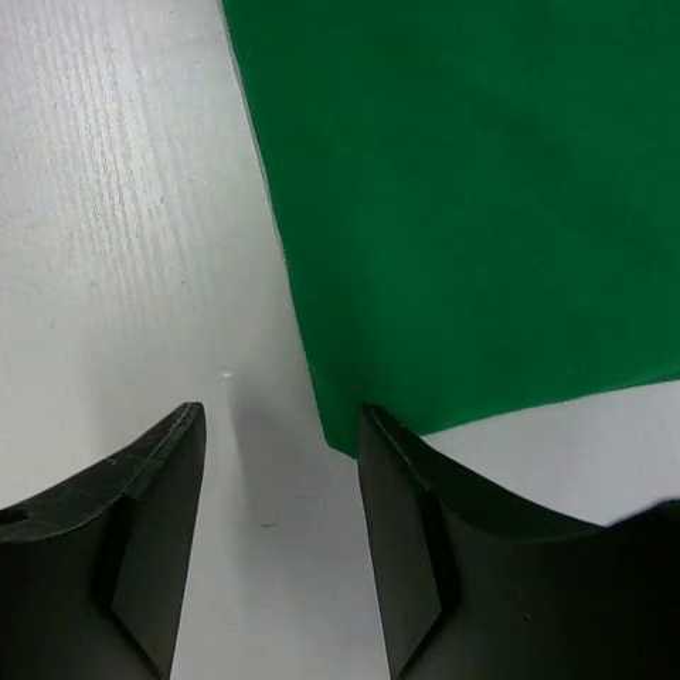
Exercise: find the lateral displacement from the fingertips to the green cloth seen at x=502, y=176. A rough figure will do.
Answer:
It's 62 mm to the right.
From the fingertips, how far forward (along the gripper axis) is the green cloth? A rough figure will do.
Answer:
That'd be 54 mm.
